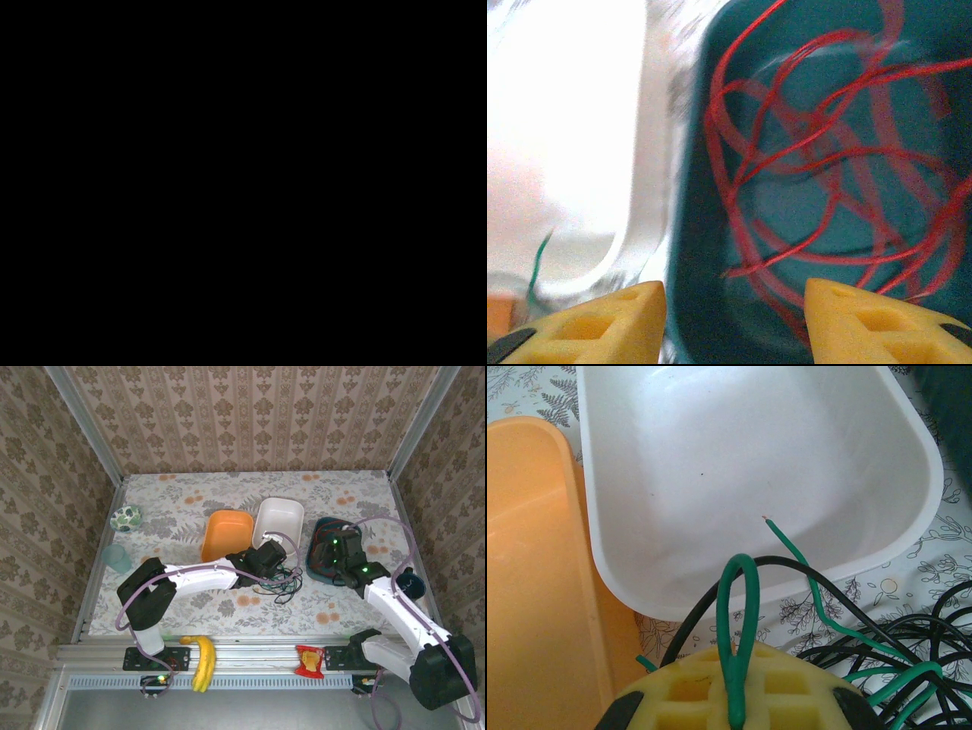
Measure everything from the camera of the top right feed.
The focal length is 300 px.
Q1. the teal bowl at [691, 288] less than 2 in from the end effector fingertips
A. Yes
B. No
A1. B. No

